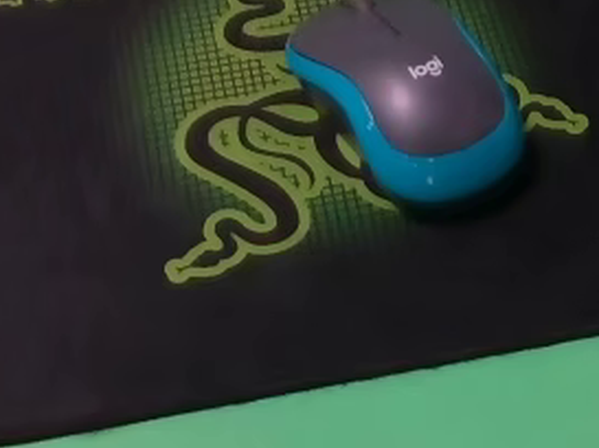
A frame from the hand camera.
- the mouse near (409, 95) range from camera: 17 in
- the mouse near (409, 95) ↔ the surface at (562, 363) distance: 4 in
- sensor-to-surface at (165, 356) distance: 16 in
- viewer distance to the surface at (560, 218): 17 in
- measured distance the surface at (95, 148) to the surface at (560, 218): 6 in
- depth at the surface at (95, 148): 18 in
